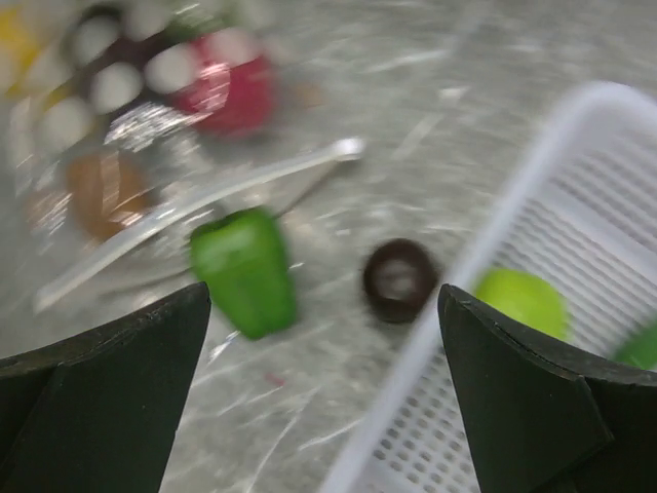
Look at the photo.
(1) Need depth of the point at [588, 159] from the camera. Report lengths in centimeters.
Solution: About 31.8 cm.
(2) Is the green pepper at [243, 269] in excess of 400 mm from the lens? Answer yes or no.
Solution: No.
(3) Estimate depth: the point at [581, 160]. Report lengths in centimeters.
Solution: About 32.3 cm.
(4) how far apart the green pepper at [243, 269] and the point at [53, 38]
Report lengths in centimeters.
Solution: About 19.5 cm.
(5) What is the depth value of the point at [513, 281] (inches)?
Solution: About 11.1 in.
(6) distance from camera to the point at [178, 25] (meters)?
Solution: About 0.273 m.
